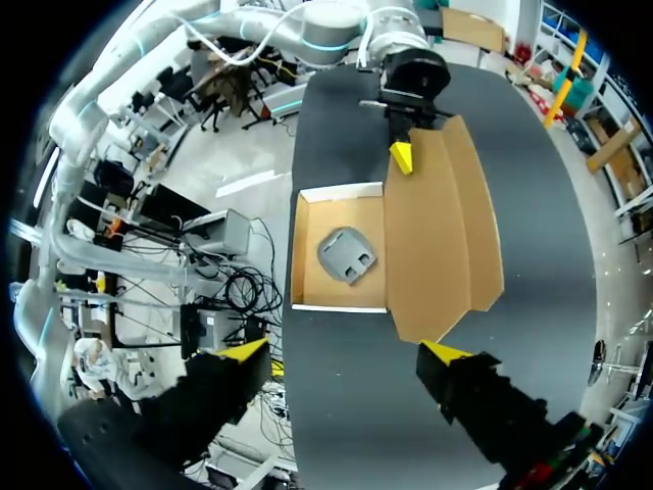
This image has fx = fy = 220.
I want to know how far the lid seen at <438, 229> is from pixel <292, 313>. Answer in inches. About 10.9 inches apart.
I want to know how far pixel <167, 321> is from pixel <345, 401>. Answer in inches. About 75.1 inches apart.
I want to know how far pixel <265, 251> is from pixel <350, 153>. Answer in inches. About 34.8 inches apart.
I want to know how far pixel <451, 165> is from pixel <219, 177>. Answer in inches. About 77.3 inches apart.
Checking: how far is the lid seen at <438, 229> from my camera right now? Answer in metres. It's about 0.185 metres away.
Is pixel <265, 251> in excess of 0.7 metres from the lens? yes
